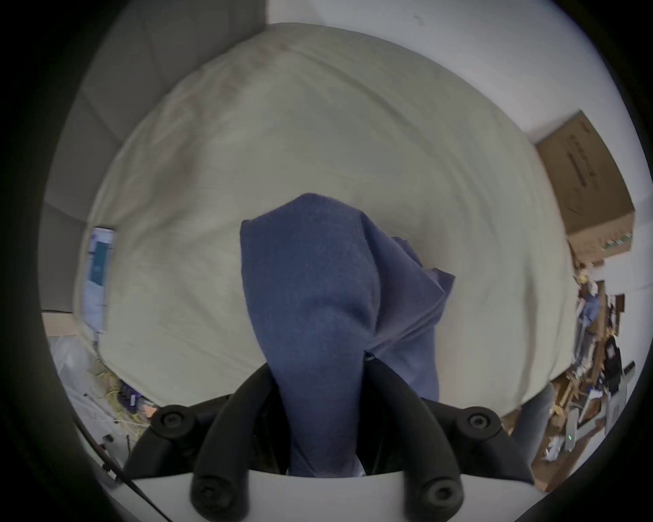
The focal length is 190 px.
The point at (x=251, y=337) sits 6.8 in from the camera.
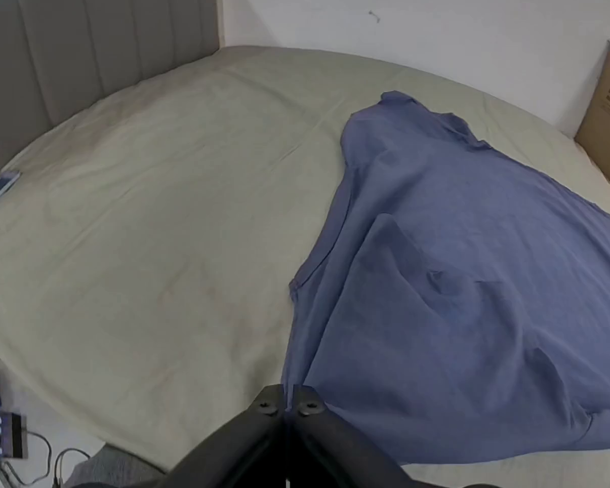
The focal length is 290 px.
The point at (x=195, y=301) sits 7.7 in from the camera.
